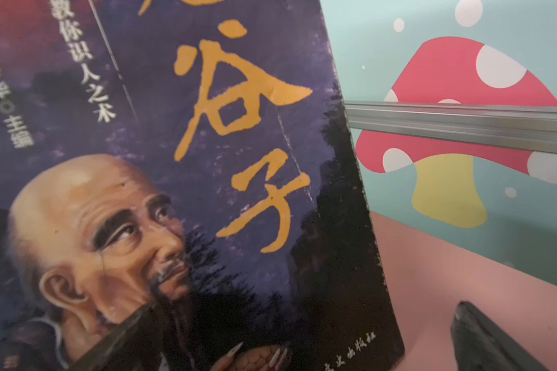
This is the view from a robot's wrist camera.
Input: Determine the left-right offset of the purple book @ column 20, row 80 from the fingertips.
Output: Left 75mm.
Input: In the camera's picture, would you move the gripper up or down to point at the purple book @ column 20, row 80?
Output: Up.
Input: camera to the purple book @ column 20, row 80 distance pls
Output: 78mm.
